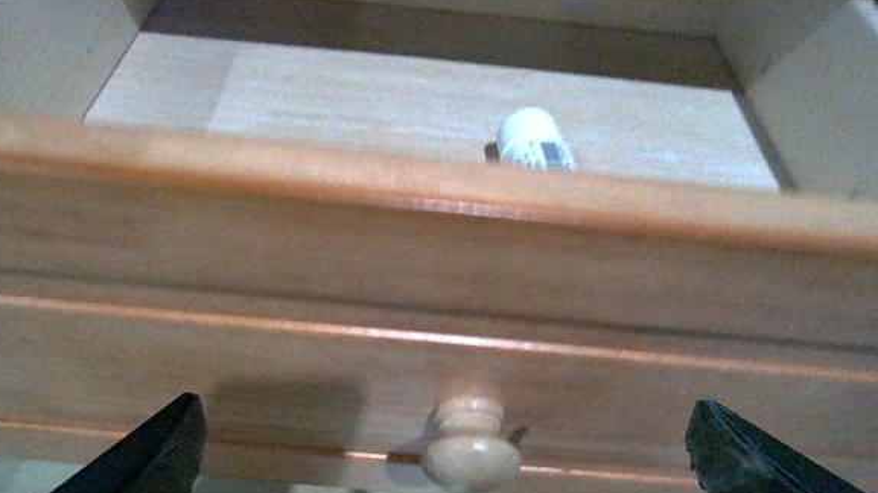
Is the bottle at a distance of less than 39 centimeters from the tips of the gripper fingers? Yes or no? Yes
Is the open drawer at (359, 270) at a distance of less than 4.5 centimeters from the tips of the gripper fingers? Yes or no? Yes
Is the knob at a distance of less than 2 centimeters from the tips of the gripper fingers? Yes or no? No
